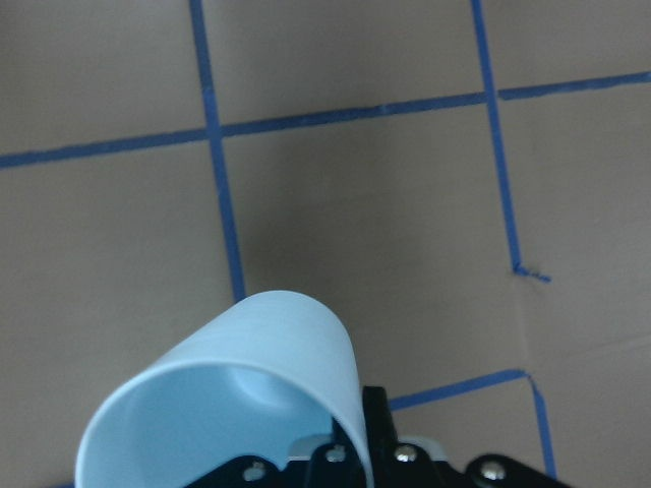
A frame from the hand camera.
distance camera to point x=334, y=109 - 39.2 centimetres
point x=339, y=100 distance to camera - 39.3 centimetres
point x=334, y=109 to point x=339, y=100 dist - 0.9 centimetres
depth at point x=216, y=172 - 37.4 centimetres
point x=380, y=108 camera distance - 39.9 centimetres
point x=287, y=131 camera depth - 38.5 centimetres
